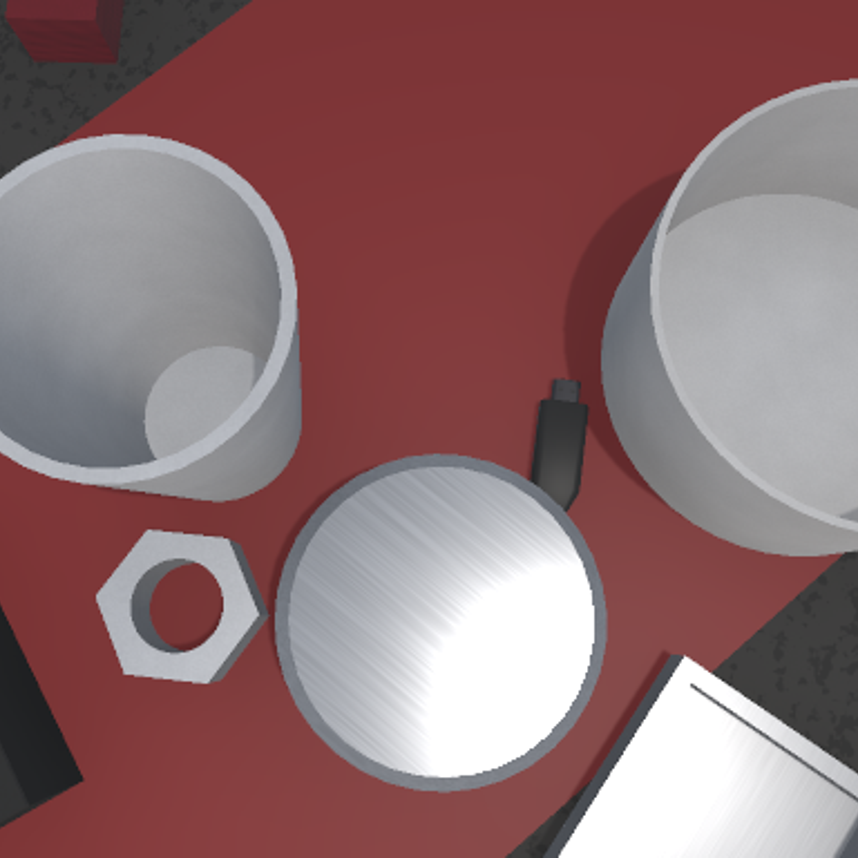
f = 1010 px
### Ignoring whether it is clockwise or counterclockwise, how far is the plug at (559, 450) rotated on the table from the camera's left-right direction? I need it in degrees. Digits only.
82

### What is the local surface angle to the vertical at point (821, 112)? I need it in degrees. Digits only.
0

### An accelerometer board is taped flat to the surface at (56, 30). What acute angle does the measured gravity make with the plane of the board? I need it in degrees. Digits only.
1

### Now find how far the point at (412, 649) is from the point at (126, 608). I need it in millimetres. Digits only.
79

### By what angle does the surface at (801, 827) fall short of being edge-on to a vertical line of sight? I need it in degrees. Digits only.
90

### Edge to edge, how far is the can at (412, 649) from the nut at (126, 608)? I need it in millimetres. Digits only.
6

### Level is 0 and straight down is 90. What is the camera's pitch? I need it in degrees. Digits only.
79

